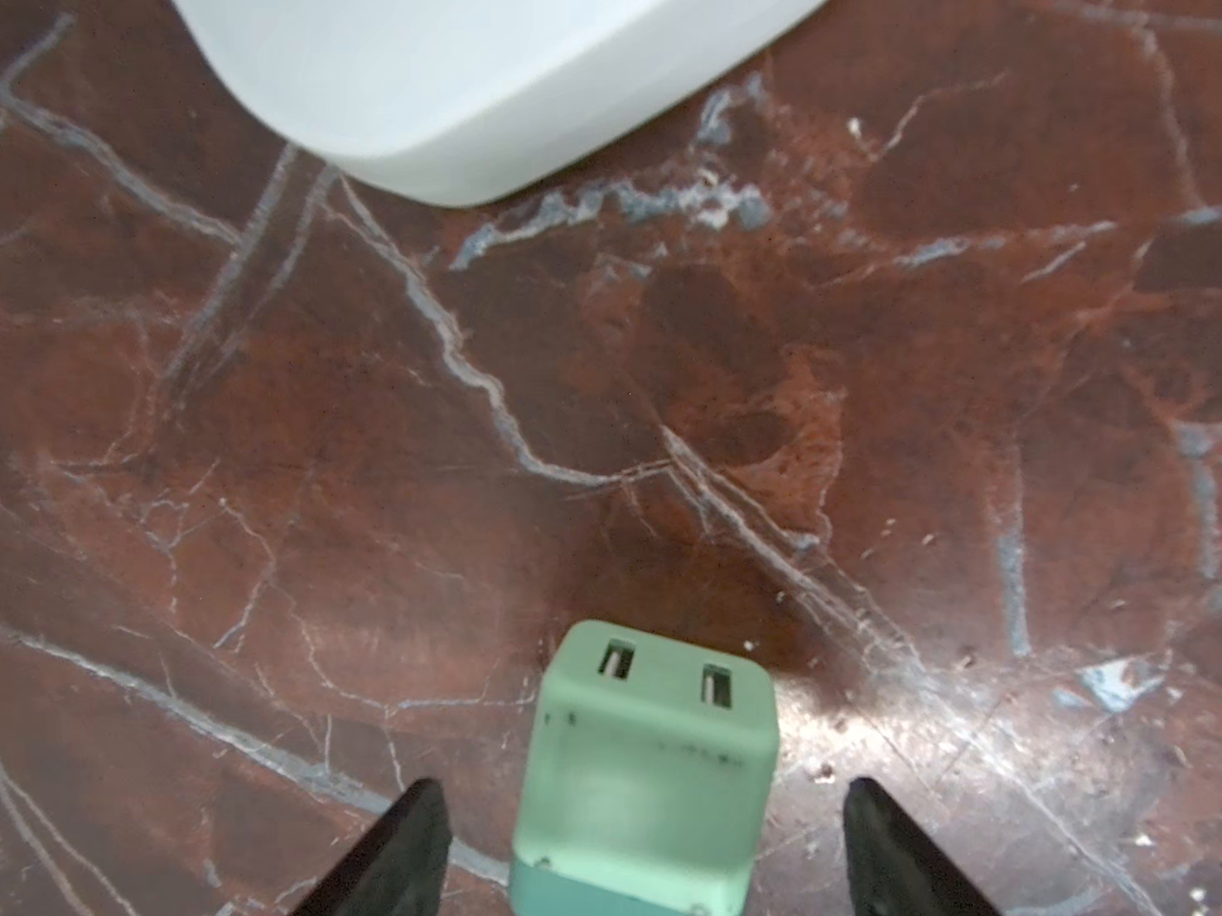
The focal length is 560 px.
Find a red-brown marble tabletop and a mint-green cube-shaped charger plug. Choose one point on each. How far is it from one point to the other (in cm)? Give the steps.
Red-brown marble tabletop: pixel (715, 385), depth ~ 9.9 cm
Mint-green cube-shaped charger plug: pixel (644, 792), depth ~ 9.3 cm
Gap across the image ~ 6.5 cm
Depth gap = 9.9 - 9.3 = 0.6 cm
Distance = sqrt(gap across the image**2 + depth gap**2) = sqrt(6.5**2 + 0.6**2) = 6.5 cm
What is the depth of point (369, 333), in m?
0.106
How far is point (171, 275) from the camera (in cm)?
10.9
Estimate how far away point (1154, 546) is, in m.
0.095
